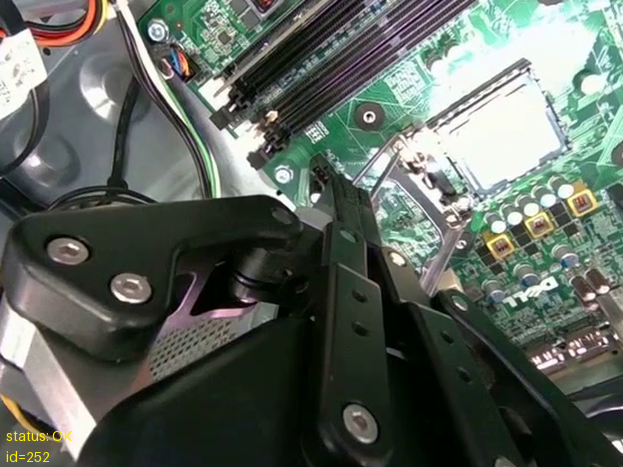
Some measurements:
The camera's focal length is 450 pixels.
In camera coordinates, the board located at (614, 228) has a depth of 20 cm.
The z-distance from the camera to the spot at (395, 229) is 21 cm.
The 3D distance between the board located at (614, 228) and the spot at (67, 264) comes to 22 cm.
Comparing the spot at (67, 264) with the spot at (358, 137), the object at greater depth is the spot at (358, 137).
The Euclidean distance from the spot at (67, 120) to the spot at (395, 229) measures 16 cm.
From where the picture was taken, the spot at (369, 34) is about 16 cm away.
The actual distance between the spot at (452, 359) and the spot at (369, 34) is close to 12 cm.
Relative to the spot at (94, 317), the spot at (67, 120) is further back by 13 cm.
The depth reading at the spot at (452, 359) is 9 cm.
